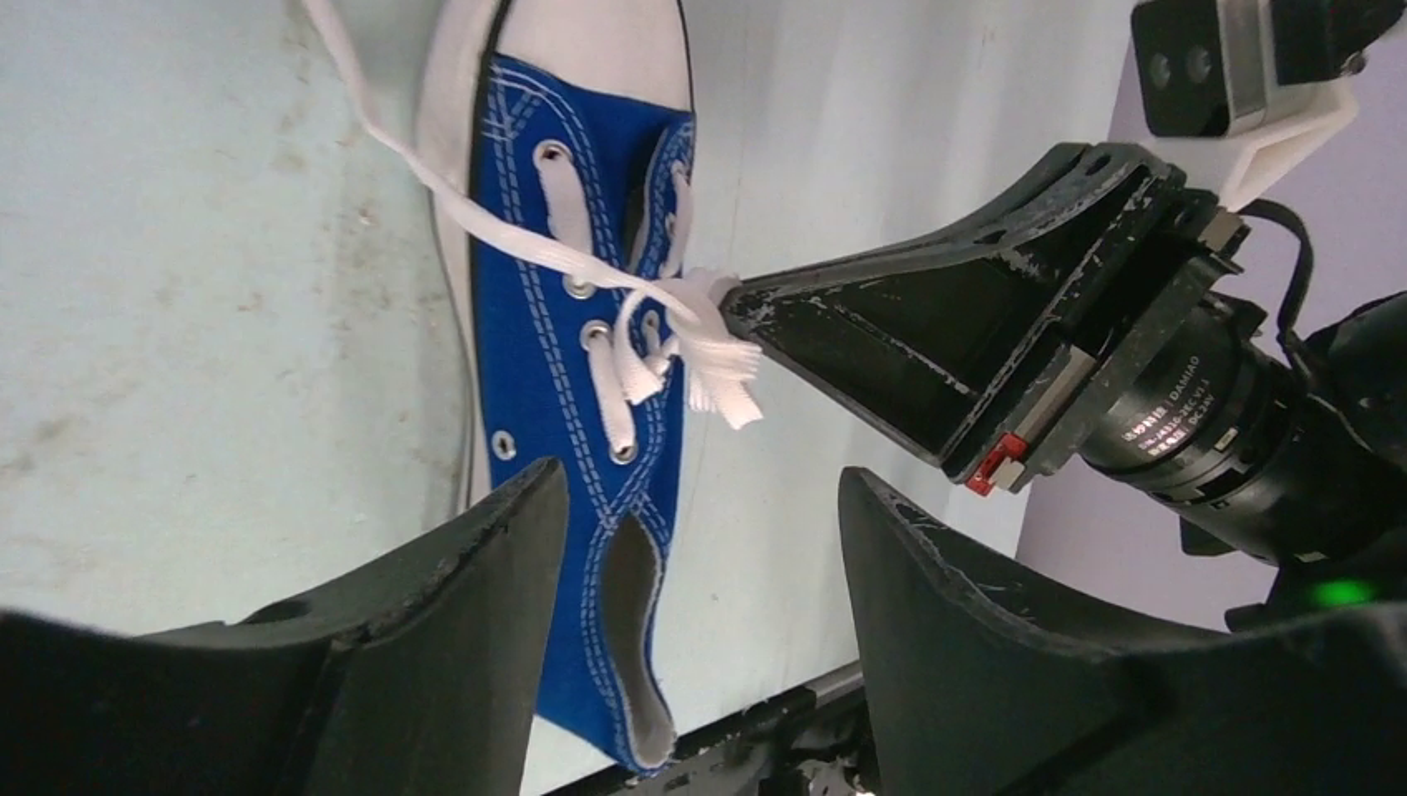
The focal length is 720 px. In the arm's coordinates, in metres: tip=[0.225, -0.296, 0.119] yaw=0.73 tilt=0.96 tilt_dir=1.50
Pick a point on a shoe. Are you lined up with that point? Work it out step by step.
Shoe: pixel (550, 158)
Where the gripper would land if lowered vertically: (510, 412)
Error right in the image ≈ 0.017 m
Error up in the image ≈ 0.068 m
Image right, in the arm's axes = (cos(yaw), sin(yaw)) = (cos(0.73), sin(0.73)) = (0.745, 0.667)
Image up, in the arm's axes = (-sin(yaw), cos(yaw)) = (-0.667, 0.745)
Move = error right × image right + error up × image up = 0.017 × (0.745, 0.667) + 0.068 × (-0.667, 0.745) = (-0.033, 0.062) m
Target = tip + move = (0.225, -0.296) + (-0.033, 0.062) = (0.192, -0.234) m
Distance to move = √((-0.033)² + 0.062²) = 0.070 m
Lined up (within 0.02 m)? 0.070 ≥ 0.02, so no
